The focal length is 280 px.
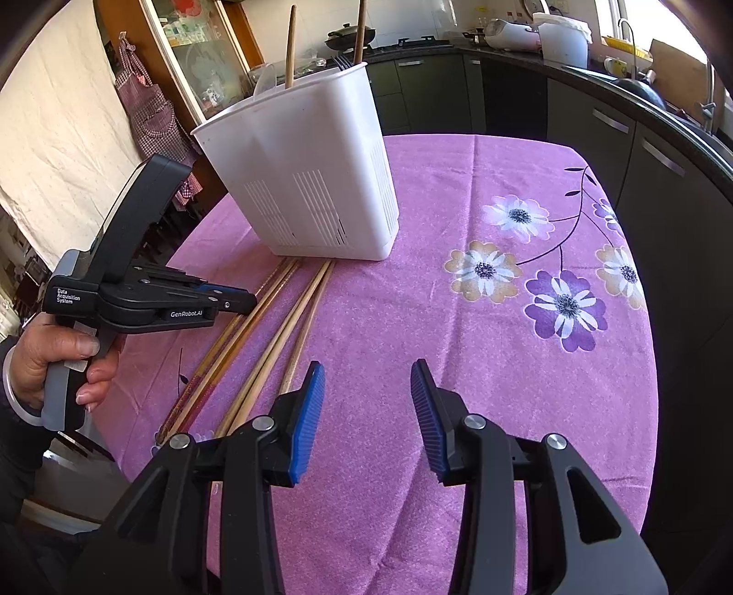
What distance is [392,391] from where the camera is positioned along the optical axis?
17.3 centimetres

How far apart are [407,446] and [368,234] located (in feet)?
0.508

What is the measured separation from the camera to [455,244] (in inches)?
9.20

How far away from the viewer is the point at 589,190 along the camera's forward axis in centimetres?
23.5

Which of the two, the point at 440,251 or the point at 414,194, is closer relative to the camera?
the point at 440,251

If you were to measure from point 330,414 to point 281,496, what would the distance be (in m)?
0.068

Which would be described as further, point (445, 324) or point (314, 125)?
point (445, 324)

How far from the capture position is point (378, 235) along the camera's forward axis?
0.218 m

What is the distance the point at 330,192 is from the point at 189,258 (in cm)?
28.0

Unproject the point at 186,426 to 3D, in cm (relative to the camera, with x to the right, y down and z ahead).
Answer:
(-15.3, 10.7, 19.1)

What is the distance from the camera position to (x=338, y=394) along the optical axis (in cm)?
18.2

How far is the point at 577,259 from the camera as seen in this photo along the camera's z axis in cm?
19.0

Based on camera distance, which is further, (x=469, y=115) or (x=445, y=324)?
(x=469, y=115)

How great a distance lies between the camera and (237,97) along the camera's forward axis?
1.200 meters

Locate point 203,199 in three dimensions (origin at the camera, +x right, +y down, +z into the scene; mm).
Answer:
(-881, -560, 1291)

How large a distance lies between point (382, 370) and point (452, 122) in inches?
71.51

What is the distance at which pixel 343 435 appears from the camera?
163mm

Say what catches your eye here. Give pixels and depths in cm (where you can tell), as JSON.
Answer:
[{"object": "white holder", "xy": [312, 183], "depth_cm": 18.7}, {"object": "checked apron", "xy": [147, 115]}, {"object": "round table", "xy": [527, 412], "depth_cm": 14.1}]
